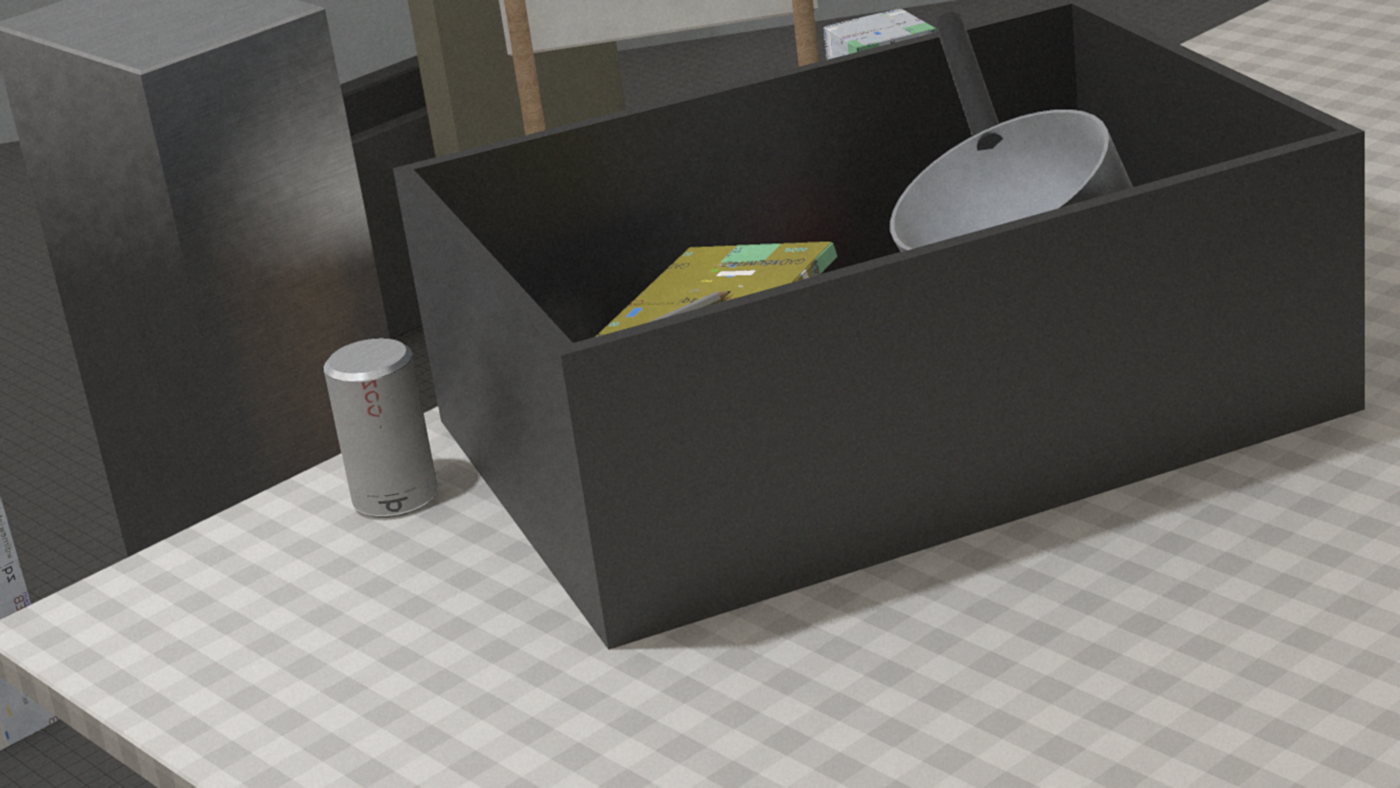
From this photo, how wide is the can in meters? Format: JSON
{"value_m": 0.06}
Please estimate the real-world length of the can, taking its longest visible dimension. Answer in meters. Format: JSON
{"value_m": 0.13}
